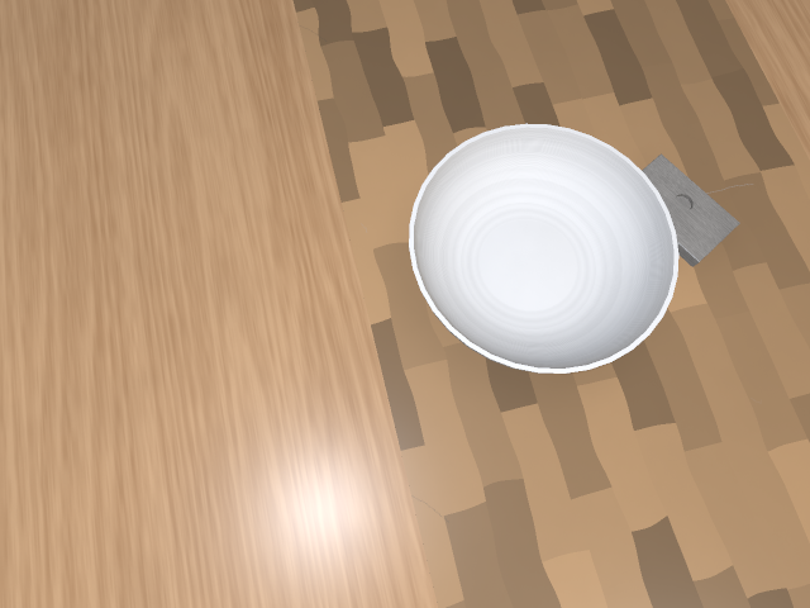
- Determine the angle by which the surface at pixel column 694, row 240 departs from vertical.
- 90°
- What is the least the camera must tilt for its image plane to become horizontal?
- 17°
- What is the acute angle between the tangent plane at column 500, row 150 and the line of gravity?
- 28°
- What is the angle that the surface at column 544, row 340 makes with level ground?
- 31°
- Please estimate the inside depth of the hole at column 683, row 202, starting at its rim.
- 0.3cm
